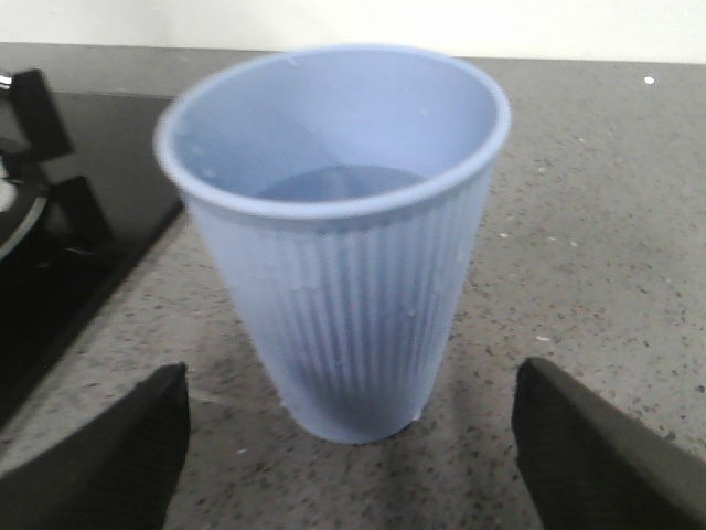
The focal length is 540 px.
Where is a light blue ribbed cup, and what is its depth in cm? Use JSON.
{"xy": [342, 264], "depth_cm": 11.0}
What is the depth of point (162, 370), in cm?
10.4
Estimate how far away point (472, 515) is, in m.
0.159
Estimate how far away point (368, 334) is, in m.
0.129
